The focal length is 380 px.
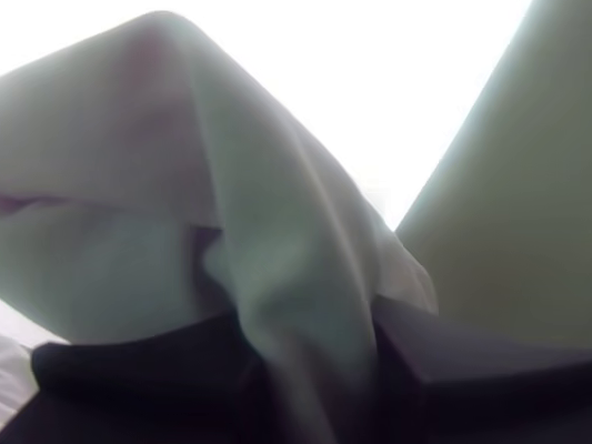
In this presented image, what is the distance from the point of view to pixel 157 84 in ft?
0.364

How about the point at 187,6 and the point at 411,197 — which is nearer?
the point at 187,6

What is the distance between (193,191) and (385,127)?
447mm

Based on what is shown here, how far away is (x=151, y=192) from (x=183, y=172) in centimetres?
1.4

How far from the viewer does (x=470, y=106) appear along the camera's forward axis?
51.0cm

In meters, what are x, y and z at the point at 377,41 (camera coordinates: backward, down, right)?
(-0.447, -0.233, 0.102)

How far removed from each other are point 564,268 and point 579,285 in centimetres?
14.0

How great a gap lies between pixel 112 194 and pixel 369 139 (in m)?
0.445

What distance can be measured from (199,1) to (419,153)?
1.224 ft

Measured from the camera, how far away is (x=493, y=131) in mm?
534

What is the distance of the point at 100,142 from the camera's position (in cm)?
11.5

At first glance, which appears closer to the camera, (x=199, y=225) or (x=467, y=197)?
(x=199, y=225)

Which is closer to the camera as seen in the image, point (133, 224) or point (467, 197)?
point (133, 224)

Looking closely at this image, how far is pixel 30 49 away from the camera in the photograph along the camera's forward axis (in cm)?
37.0

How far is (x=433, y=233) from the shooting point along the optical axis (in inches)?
24.62

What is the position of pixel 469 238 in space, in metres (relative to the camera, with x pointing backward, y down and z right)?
(-0.647, 0.032, 0.314)

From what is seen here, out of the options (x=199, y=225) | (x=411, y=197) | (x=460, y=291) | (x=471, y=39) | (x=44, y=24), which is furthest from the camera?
(x=460, y=291)

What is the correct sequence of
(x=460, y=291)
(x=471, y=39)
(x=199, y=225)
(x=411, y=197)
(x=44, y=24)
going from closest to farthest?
(x=199, y=225) < (x=44, y=24) < (x=471, y=39) < (x=411, y=197) < (x=460, y=291)

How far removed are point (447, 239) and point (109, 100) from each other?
62.3cm

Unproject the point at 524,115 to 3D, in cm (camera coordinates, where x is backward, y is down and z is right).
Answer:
(-52.8, -17.2, 37.3)

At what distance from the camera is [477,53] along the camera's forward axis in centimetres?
46.9

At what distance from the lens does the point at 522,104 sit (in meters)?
0.516

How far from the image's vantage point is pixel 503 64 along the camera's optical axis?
479 mm
